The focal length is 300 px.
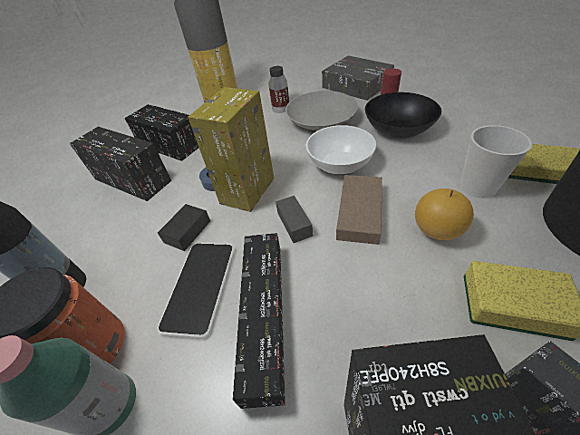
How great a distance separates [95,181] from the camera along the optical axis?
2.028 feet

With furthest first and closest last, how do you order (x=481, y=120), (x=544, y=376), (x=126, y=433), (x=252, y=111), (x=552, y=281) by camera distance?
(x=481, y=120) > (x=252, y=111) > (x=552, y=281) > (x=126, y=433) > (x=544, y=376)

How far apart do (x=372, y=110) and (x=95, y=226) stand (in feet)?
1.904

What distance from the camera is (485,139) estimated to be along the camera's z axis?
477 mm

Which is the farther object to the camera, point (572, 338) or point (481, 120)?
point (481, 120)

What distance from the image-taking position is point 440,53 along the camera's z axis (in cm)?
89.5

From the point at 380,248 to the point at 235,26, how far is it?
1244 millimetres

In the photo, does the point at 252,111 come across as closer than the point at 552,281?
No

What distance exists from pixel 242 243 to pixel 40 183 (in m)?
0.485

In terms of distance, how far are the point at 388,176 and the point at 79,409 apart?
0.515m

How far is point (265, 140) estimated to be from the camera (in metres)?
0.502

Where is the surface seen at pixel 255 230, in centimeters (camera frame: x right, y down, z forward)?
(-5.6, 2.1, 48.7)

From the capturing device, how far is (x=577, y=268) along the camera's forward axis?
39.1 cm

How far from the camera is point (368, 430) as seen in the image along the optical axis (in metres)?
0.173

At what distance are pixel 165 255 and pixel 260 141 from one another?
231 mm

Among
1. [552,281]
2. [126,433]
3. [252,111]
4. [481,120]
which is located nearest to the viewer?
[126,433]

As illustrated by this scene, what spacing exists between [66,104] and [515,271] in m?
1.134

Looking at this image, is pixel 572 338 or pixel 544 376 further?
pixel 572 338

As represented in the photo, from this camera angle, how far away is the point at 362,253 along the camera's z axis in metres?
0.438

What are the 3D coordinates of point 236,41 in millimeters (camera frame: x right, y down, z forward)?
(-203, -663, 1147)

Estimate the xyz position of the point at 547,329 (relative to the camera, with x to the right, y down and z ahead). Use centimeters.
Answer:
(27.7, 12.0, 32.7)

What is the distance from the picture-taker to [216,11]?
23.79 inches

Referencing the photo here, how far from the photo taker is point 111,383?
297mm
